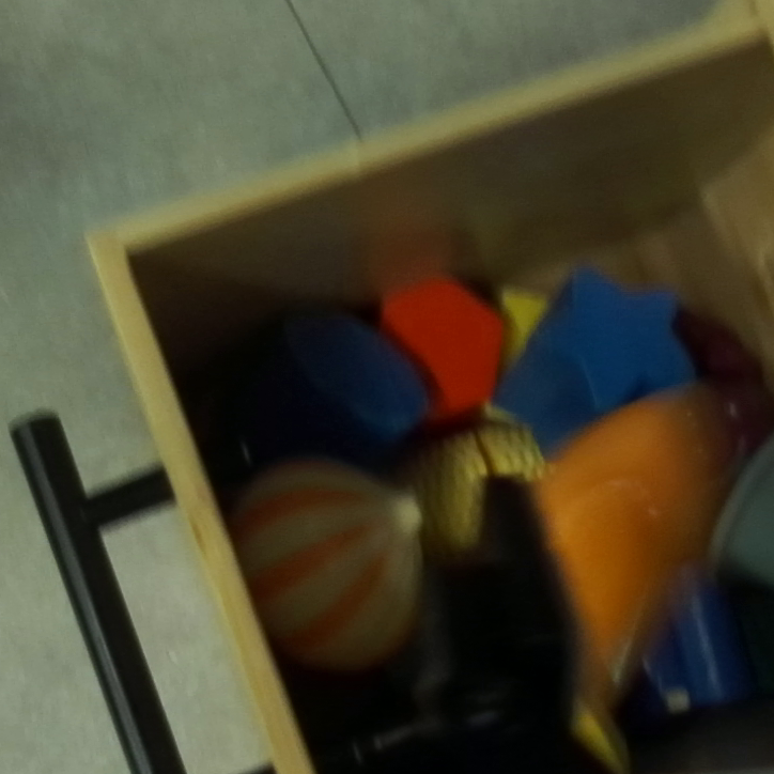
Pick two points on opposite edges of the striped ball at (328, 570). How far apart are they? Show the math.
True size ≈ 5.2 cm
Endpoints: (316, 460), (340, 670)
Size in the image = √((340 - 316)² + (670 - 460)²) = 211 px
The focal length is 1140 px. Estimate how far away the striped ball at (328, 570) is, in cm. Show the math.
Distance from the camera = focal length × true size / size in the image = 1140 × 5.2 / 211 = 28.1 cm
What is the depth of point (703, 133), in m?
0.274
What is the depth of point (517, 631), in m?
0.118
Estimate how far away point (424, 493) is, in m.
0.292
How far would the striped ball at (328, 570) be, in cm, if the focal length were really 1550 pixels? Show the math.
Distance from the camera = focal length × true size / size in the image = 1550 × 5.2 / 211 = 38.2 cm
